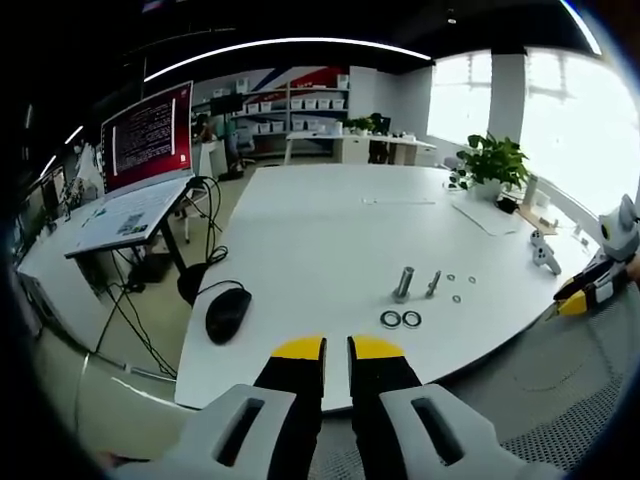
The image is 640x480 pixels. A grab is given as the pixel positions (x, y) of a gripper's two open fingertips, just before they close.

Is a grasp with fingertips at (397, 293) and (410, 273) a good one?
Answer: Yes

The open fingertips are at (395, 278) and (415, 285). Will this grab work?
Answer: Yes

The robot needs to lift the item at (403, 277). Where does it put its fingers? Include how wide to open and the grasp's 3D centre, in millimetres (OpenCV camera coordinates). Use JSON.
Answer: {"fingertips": [[395, 278], [415, 285]], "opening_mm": 38, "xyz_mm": [128, 66, 351]}

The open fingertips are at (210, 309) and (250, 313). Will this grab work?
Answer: Yes

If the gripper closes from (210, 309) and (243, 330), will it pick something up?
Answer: Yes

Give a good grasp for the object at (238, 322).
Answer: [[204, 320], [248, 325]]

